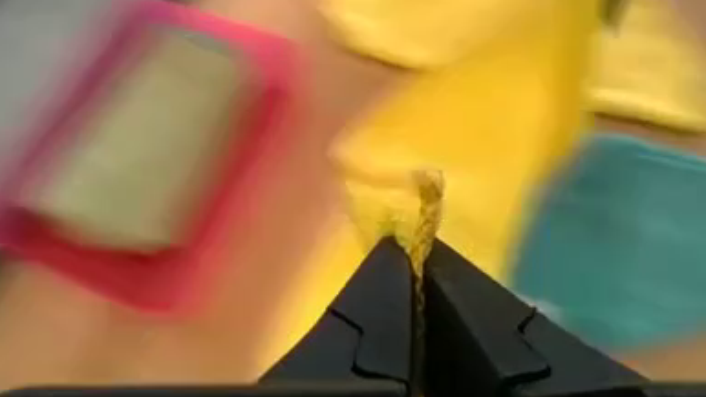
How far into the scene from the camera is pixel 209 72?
528 millimetres

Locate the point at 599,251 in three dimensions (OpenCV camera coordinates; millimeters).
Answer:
(197, 42, 477)

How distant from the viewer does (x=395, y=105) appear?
1.754 ft

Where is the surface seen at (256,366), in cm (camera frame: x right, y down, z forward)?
(-7.5, 13.0, 46.7)

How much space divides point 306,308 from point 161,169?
6.72 inches

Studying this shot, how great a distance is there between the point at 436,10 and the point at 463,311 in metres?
0.548

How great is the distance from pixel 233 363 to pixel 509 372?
1.433 ft

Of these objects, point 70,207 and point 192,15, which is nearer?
point 70,207

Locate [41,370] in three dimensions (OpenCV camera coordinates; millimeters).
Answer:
(-250, 137, 478)

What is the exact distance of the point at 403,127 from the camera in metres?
0.518

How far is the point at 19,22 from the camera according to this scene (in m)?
1.753

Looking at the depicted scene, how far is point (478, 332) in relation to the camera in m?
0.070

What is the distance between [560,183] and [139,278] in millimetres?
363

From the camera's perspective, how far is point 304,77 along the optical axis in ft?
1.853

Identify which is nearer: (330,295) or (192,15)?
(330,295)

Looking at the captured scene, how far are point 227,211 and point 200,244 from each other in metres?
0.036

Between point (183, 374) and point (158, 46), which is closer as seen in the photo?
point (183, 374)

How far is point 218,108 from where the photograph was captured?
1.706 feet

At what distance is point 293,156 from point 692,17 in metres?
0.404

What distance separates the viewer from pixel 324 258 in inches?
19.49

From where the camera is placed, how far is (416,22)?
0.577 m
